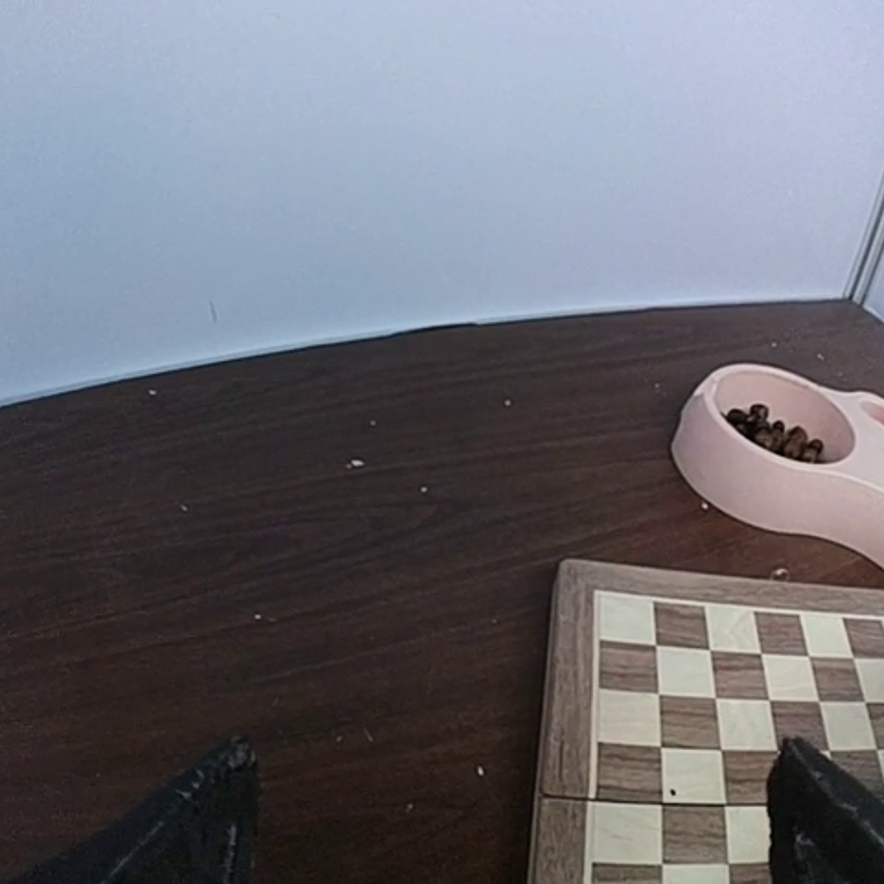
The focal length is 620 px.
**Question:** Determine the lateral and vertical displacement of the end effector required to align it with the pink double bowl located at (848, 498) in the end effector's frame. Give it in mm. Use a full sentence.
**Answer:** The sideways and vertical offset from the gripper's axis to the pink double bowl located at (848, 498) is 236 mm right and 101 mm down.

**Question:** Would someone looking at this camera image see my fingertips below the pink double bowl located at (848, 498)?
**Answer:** Yes.

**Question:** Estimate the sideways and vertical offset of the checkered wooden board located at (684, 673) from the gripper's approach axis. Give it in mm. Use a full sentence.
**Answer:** In gripper coordinates, pointing the fingers straight at the checkered wooden board located at (684, 673) calls for a shift of 86 mm right and 136 mm down.

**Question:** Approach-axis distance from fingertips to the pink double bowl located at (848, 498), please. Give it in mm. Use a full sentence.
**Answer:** The approach-axis offset between the TCP and the pink double bowl located at (848, 498) is 291 mm.

